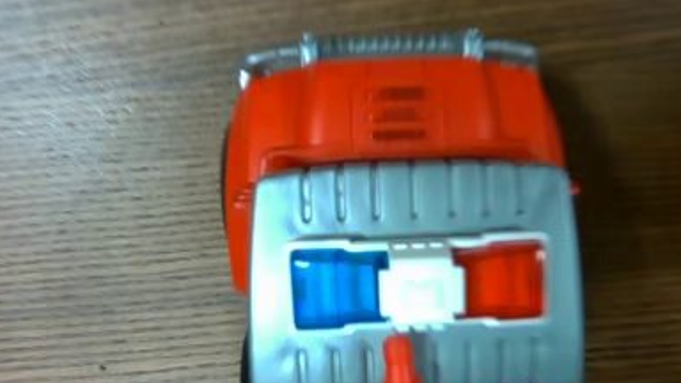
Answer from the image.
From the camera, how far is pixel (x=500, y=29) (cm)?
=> Roughly 12.9 cm.
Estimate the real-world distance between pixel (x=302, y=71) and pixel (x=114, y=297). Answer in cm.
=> The distance is about 8.0 cm.
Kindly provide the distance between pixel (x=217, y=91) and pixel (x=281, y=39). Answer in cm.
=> 1.8 cm
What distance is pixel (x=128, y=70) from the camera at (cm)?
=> 13.3 cm from the camera.
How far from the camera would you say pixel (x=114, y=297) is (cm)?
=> Roughly 14.0 cm.
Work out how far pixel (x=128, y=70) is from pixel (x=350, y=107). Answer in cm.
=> Best guess: 7.0 cm.
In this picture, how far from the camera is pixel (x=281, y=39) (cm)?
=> It's roughly 13.1 cm from the lens.
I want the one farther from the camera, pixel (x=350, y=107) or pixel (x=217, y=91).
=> It's pixel (x=217, y=91).
